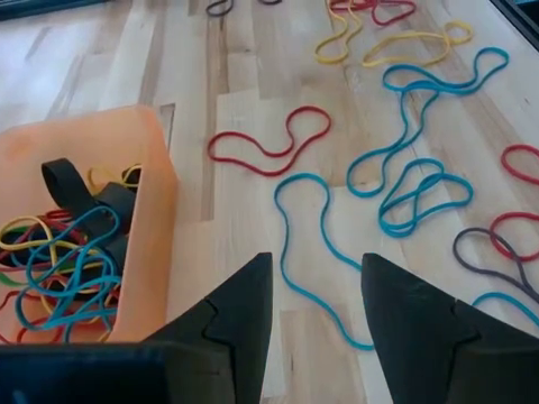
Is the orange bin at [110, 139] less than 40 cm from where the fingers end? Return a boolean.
true
